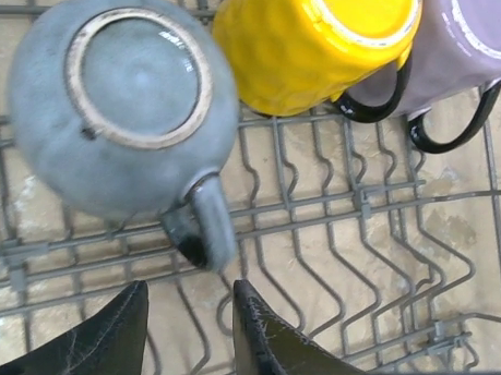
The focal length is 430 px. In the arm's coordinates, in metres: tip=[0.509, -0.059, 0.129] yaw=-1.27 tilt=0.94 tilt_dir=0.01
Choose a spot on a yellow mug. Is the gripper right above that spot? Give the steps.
Yellow mug: pixel (311, 23)
Where the gripper would land: (130, 270)
Offset right in the image ≈ 0.062 m
Offset up in the image ≈ 0.115 m
Image right, in the arm's axes = (cos(yaw), sin(yaw)) = (cos(-1.27), sin(-1.27)) = (0.296, -0.955)
Image up, in the arm's axes = (-sin(yaw), cos(yaw)) = (0.955, 0.296)
Move = offset right * image right + offset up * image up = 0.062 * (0.296, -0.955) + 0.115 * (0.955, 0.296) = (0.128, -0.025) m
New position = tip + move = (0.509, -0.059) + (0.128, -0.025) = (0.637, -0.084) m
Distance to move = sqrt(0.128^2 + (-0.025)^2) = 0.130 m
Lined up (within 0.02 m)? 0.130 >= 0.02, so no
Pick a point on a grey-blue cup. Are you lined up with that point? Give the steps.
Grey-blue cup: pixel (122, 94)
Where the gripper would land: (130, 270)
Offset right in the image ≈ -0.022 m
Offset up in the image ≈ 0.070 m
Image right, in the arm's axes = (cos(yaw), sin(yaw)) = (cos(-1.27), sin(-1.27)) = (0.296, -0.955)
Image up, in the arm's axes = (-sin(yaw), cos(yaw)) = (0.955, 0.296)
Move = offset right * image right + offset up * image up = -0.022 * (0.296, -0.955) + 0.070 * (0.955, 0.296) = (0.060, 0.042) m
New position = tip + move = (0.509, -0.059) + (0.060, 0.042) = (0.569, -0.017) m
Distance to move = sqrt(0.060^2 + 0.042^2) = 0.073 m
Lined up (within 0.02 m)? 0.073 >= 0.02, so no
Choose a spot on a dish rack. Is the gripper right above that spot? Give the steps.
Dish rack: pixel (333, 198)
Where the gripper would land: (130, 270)
Offset right in the image ≈ 0.140 m
Offset up in the image ≈ 0.047 m
Image right, in the arm's axes = (cos(yaw), sin(yaw)) = (cos(-1.27), sin(-1.27)) = (0.296, -0.955)
Image up, in the arm's axes = (-sin(yaw), cos(yaw)) = (0.955, 0.296)
Move = offset right * image right + offset up * image up = 0.140 * (0.296, -0.955) + 0.047 * (0.955, 0.296) = (0.086, -0.120) m
New position = tip + move = (0.509, -0.059) + (0.086, -0.120) = (0.595, -0.179) m
Distance to move = sqrt(0.086^2 + (-0.120)^2) = 0.148 m
Lined up (within 0.02 m)? 0.148 >= 0.02, so no
